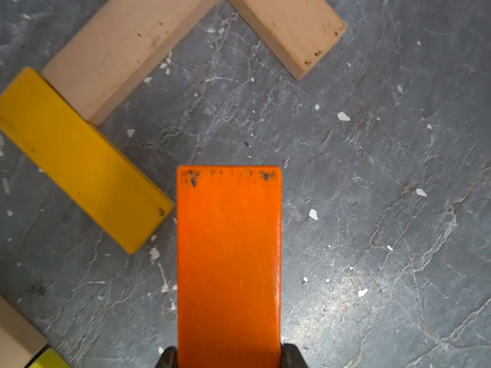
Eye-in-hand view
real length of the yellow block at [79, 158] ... 9 centimetres
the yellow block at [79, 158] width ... 3 centimetres
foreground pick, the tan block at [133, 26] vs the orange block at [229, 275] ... the orange block
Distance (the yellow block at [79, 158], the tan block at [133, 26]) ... 6 centimetres
